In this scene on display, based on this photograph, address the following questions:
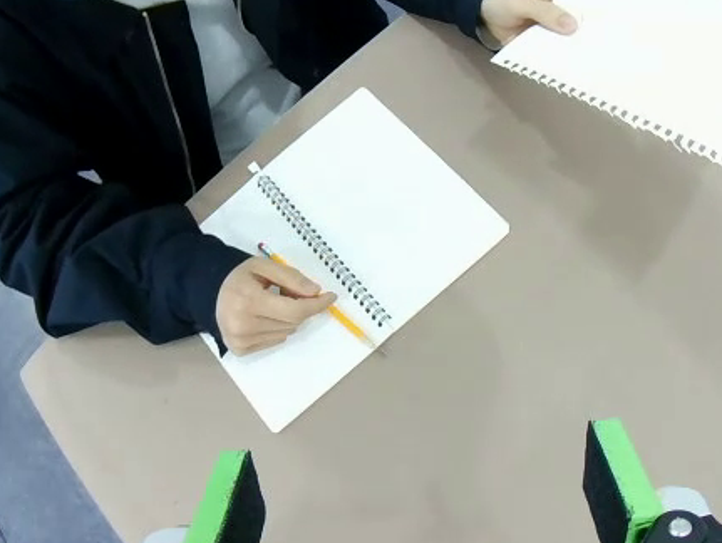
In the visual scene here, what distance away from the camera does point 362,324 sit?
1.741 ft

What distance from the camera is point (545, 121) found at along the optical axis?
0.548 m

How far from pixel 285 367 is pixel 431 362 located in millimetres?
129

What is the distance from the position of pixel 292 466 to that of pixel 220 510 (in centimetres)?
42.1

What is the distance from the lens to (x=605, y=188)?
523 mm

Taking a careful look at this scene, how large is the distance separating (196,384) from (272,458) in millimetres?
99

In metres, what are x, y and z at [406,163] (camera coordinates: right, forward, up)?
(0.042, 0.562, 0.101)

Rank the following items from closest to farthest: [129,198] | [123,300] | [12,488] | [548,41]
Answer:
[548,41]
[123,300]
[129,198]
[12,488]

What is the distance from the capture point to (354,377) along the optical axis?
0.521 m

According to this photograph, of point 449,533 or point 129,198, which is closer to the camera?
point 449,533

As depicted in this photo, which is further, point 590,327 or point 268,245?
point 268,245

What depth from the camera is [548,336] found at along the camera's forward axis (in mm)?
501

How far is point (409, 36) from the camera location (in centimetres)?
59.6

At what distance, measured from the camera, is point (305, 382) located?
52.6cm

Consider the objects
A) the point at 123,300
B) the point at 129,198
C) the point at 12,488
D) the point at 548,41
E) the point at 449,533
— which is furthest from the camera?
the point at 12,488

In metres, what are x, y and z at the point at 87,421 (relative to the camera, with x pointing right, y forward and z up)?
(-0.273, 0.554, -0.150)

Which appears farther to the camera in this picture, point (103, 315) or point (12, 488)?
point (12, 488)

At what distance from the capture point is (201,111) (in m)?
0.619

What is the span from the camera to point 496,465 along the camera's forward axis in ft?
1.581

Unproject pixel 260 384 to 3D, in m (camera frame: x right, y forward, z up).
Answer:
(-0.090, 0.532, -0.101)

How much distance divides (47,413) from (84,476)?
80 millimetres

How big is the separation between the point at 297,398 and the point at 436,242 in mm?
185

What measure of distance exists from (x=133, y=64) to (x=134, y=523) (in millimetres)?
438
